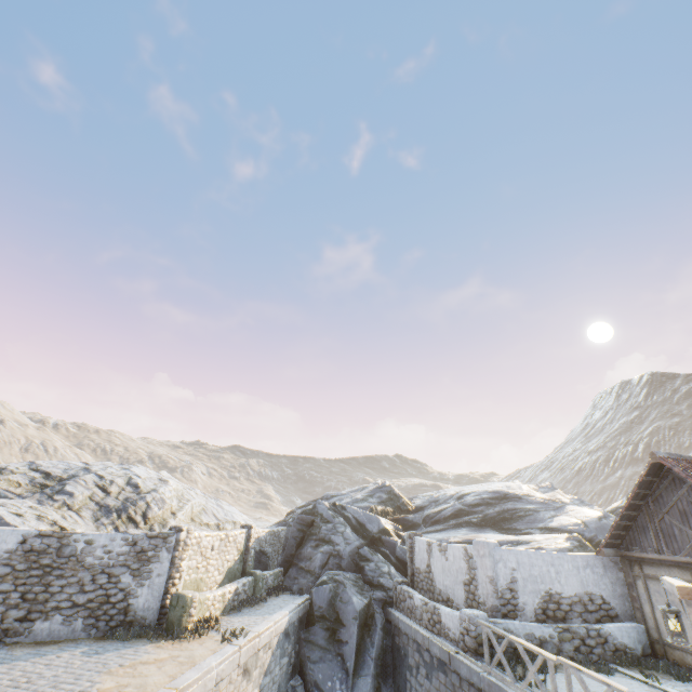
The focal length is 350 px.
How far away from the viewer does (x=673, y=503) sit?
1088cm

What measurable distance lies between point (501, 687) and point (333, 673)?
8766mm

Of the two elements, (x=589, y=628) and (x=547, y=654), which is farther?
(x=589, y=628)

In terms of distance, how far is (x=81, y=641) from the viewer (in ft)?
35.1

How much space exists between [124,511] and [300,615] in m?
10.6

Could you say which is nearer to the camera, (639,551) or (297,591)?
(639,551)

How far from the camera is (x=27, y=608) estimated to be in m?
10.8

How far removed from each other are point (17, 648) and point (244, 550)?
30.0ft

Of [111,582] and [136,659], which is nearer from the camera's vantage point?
[136,659]

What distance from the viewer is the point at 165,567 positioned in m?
12.5

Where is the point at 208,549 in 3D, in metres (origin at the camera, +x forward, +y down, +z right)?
(14.82, 8.73, -5.90)

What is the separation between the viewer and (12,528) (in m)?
11.3

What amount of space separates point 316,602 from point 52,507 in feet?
44.4

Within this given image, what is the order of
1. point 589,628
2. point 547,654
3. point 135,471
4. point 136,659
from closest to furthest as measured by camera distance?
1. point 547,654
2. point 136,659
3. point 589,628
4. point 135,471

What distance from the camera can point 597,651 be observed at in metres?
11.0

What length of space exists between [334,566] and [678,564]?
46.5 ft

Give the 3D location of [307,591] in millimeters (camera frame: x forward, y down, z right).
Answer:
(17828, 12675, -1978)

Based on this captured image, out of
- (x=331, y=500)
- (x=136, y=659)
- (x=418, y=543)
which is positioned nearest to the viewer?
(x=136, y=659)

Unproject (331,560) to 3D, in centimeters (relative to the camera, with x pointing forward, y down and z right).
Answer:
(1858, 1152, -78)

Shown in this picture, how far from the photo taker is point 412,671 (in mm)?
13336

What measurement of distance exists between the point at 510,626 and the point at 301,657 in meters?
9.93

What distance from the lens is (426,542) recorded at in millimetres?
16281

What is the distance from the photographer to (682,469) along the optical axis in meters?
10.4
